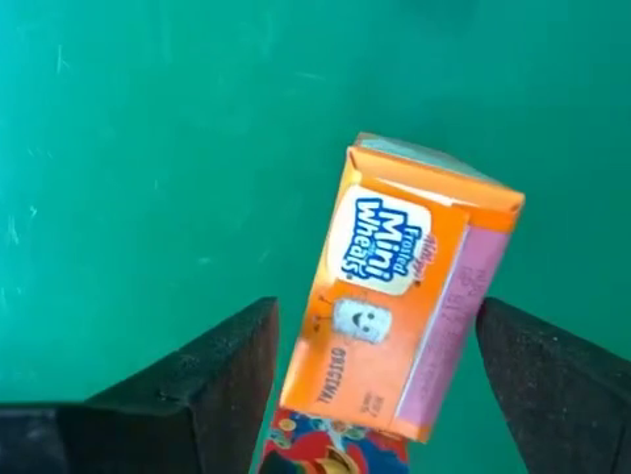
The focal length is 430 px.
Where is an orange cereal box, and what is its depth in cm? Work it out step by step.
Location: (402, 296)
Edge pixels: (317, 269), (474, 312)
Span in the image = sqrt((474 - 317)^2 + (312 - 269)^2) = 163 px
True span ≈ 3.9 cm
Depth = focal length * true span / span in the image = 430 * 3.9 / 163 = 10.3 cm
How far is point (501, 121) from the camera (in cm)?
20.5
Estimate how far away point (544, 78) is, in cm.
19.9
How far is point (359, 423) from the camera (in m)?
0.11
